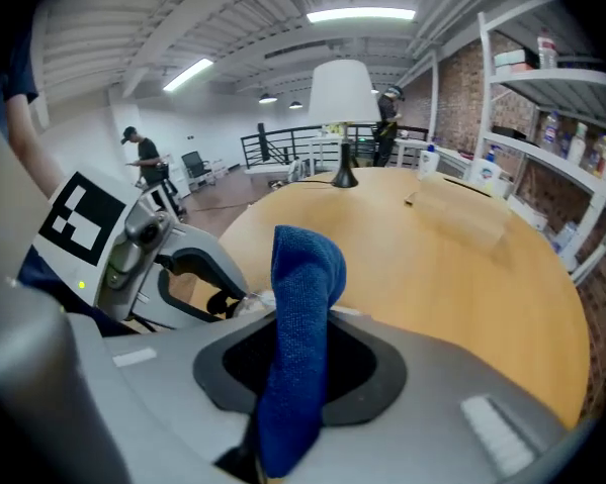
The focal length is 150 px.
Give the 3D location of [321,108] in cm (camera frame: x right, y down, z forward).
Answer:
(4.7, -34.7, 31.6)

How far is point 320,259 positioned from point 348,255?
0.558ft

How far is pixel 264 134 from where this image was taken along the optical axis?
3.284 metres

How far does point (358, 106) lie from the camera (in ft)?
0.930

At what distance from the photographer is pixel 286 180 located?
8.960 feet

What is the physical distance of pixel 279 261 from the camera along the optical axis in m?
0.094

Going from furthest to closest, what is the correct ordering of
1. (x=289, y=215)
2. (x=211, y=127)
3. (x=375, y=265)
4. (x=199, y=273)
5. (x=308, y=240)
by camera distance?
(x=211, y=127) → (x=289, y=215) → (x=375, y=265) → (x=199, y=273) → (x=308, y=240)

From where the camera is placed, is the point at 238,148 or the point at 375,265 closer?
the point at 375,265

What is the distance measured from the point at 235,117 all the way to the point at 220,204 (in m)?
3.420

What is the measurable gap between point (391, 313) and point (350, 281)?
0.228 feet

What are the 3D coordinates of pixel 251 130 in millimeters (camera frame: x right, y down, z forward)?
(-1691, -3615, 4148)

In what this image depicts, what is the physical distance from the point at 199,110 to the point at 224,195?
9.329ft

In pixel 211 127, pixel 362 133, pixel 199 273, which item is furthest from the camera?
pixel 211 127

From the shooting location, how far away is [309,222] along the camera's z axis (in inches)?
13.21

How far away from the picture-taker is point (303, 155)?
325.5 centimetres

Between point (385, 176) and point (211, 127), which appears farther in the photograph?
point (211, 127)

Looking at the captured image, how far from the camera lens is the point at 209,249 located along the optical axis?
0.140m

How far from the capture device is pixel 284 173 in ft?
10.664

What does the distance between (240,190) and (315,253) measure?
3.119m

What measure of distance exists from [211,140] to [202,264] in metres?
4.967

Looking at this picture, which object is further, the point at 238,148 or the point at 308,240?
the point at 238,148

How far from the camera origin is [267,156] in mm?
3547

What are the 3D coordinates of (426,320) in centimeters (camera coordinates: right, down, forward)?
(15.1, 9.9, 14.7)
